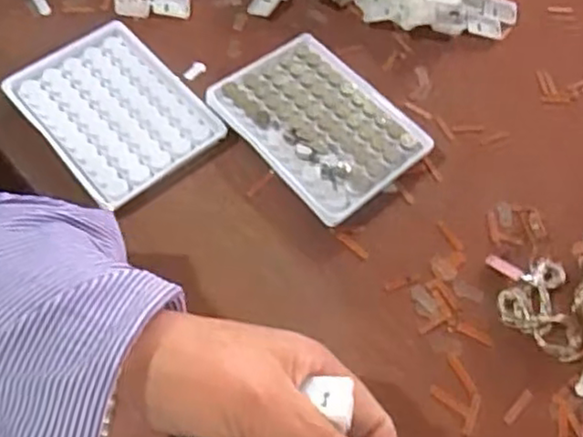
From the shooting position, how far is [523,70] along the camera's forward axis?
1.610 ft

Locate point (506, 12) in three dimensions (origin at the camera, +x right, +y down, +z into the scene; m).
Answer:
(0.177, -0.170, 0.515)

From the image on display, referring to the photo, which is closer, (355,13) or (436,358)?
(436,358)

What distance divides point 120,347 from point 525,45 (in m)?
0.40

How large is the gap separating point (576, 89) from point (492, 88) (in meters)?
0.07

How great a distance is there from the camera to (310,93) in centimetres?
44.4

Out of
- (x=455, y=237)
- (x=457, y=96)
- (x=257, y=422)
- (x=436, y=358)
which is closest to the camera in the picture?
(x=257, y=422)

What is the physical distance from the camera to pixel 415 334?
1.257 feet

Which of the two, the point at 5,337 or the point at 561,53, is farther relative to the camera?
the point at 561,53

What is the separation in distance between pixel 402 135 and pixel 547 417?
18.5 cm

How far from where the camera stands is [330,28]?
1.654ft

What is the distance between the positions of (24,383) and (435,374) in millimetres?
214

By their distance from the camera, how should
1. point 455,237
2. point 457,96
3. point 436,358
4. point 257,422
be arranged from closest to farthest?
point 257,422
point 436,358
point 455,237
point 457,96

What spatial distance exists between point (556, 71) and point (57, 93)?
37.1cm

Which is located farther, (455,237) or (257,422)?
(455,237)

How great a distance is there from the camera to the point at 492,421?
363 millimetres

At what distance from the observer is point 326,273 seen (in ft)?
1.32

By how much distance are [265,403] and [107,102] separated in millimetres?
260

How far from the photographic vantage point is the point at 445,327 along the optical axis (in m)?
0.39

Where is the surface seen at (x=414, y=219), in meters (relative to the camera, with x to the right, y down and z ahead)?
(0.079, -0.001, 0.423)

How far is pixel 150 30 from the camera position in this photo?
48.7 cm

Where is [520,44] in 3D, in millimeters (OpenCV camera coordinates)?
(184, -141, 506)

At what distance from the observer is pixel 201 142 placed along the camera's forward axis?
431mm
